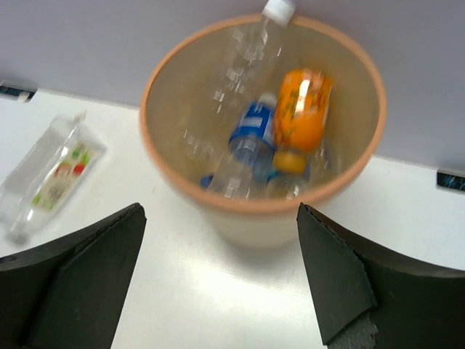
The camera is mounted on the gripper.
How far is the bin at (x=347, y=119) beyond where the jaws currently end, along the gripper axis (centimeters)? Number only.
17.8
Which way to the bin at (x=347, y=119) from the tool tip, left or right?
right
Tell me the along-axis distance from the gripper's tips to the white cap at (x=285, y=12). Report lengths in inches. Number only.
9.7
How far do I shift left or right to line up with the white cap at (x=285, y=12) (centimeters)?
6.0 right
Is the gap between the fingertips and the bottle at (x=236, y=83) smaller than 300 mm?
yes
